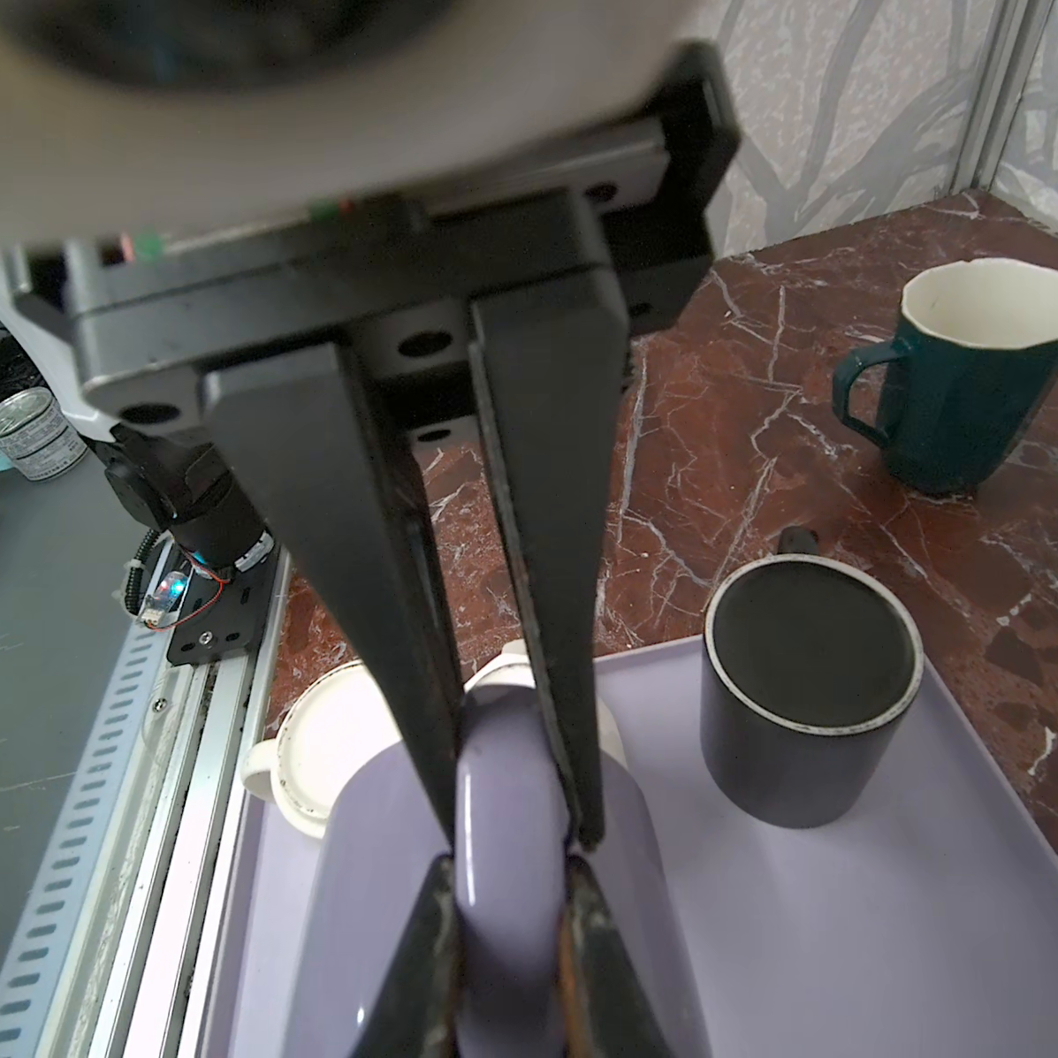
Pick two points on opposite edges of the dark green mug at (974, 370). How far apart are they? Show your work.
Real size ≈ 9.1 cm
Edge pixels: (899, 308), (1032, 418)
Size in the image = √((1032 - 899)² + (418 - 308)²) = 173 px
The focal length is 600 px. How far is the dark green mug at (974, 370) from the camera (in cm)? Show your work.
Depth = focal length · real size / size in the image = 600 · 9.1 / 173 = 31.6 cm
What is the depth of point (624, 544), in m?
0.420
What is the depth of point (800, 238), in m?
0.622
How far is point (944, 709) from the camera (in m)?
0.296
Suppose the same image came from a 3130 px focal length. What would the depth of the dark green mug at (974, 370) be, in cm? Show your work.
Depth = focal length · real size / size in the image = 3130 · 9.1 / 173 = 164.6 cm
